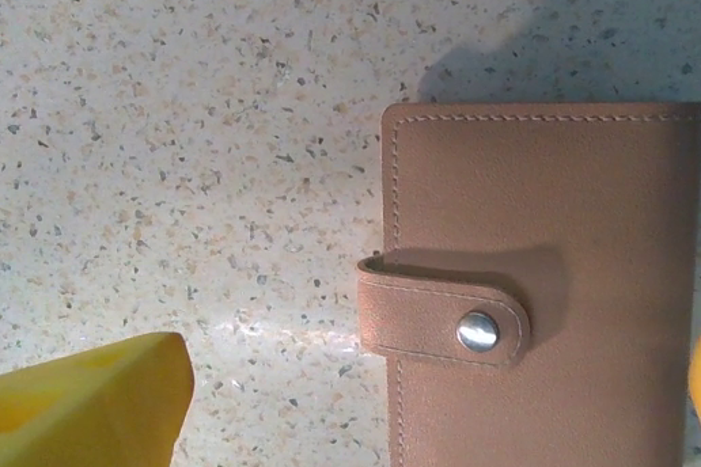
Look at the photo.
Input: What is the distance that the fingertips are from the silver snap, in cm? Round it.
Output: 3 centimetres
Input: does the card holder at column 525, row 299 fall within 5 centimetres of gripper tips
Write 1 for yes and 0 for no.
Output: 1
